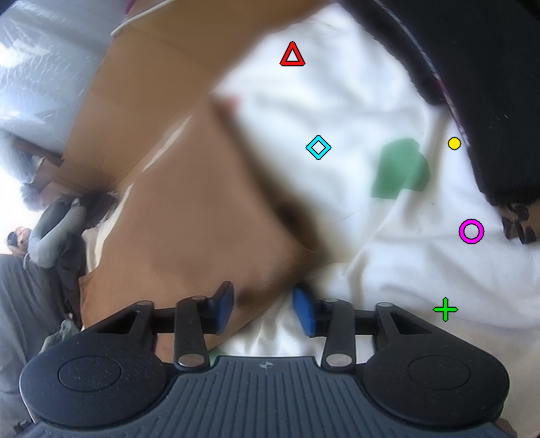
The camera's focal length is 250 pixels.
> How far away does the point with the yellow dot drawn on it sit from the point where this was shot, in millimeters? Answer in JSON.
{"value_mm": 109}
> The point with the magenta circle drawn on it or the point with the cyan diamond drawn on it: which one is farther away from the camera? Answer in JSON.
{"value": "point with the cyan diamond drawn on it"}
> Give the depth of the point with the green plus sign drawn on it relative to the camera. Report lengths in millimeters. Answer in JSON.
{"value_mm": 94}
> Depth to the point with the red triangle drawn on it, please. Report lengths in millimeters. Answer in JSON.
{"value_mm": 231}
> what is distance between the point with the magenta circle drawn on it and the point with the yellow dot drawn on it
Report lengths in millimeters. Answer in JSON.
{"value_mm": 52}
